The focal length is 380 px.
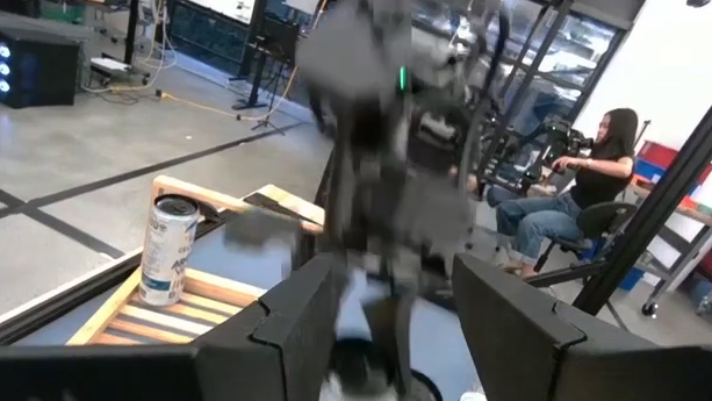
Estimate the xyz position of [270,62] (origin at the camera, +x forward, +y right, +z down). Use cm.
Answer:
(383.0, -87.4, -140.5)

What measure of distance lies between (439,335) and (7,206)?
6.425 feet

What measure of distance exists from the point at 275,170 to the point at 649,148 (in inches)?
115.58

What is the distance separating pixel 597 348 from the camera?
5.6cm

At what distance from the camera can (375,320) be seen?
25.4 cm

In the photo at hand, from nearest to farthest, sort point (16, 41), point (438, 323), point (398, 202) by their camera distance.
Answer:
1. point (398, 202)
2. point (438, 323)
3. point (16, 41)

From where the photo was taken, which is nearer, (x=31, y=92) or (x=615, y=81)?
(x=31, y=92)

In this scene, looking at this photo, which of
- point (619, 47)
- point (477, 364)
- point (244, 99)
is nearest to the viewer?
point (477, 364)

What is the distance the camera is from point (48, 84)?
2402mm

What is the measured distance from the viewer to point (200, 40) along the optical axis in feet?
12.77

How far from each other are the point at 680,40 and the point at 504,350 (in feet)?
12.81

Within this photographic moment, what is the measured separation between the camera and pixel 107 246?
1632 millimetres

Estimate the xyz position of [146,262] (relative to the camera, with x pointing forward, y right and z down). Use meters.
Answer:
(0.492, -0.274, 0.081)

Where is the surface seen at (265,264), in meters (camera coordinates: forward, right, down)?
(0.708, -0.171, 0.120)

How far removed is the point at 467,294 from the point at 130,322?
0.51m

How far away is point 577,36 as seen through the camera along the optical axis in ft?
10.62

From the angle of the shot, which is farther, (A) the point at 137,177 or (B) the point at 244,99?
(B) the point at 244,99

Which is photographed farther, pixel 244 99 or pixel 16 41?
pixel 244 99

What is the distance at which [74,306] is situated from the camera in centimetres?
43.8

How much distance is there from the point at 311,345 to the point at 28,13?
3356mm

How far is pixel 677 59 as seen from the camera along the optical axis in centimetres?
285.8

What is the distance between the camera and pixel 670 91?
2.90m

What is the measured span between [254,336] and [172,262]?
0.49 meters
